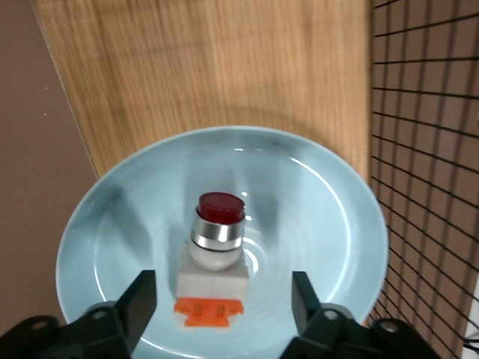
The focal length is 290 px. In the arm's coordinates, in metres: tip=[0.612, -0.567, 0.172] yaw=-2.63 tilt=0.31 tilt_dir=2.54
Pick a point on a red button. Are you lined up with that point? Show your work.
Red button: pixel (213, 262)
Spot straight below the gripper: (223, 292)
Error right in the image ≈ -0.005 m
Error up in the image ≈ 0.024 m
Image right, in the arm's axes = (cos(yaw), sin(yaw)) = (cos(-2.63), sin(-2.63)) = (-0.872, -0.490)
Image up, in the arm's axes = (-sin(yaw), cos(yaw)) = (0.490, -0.872)
Move = error right * image right + error up * image up = -0.005 * (-0.872, -0.490) + 0.024 * (0.490, -0.872) = (0.016, -0.018) m
New position = tip + move = (0.612, -0.567) + (0.016, -0.018) = (0.628, -0.585) m
Distance to move = sqrt(0.016^2 + (-0.018)^2) = 0.024 m
Lined up (within 0.02 m)? 0.024 >= 0.02, so no
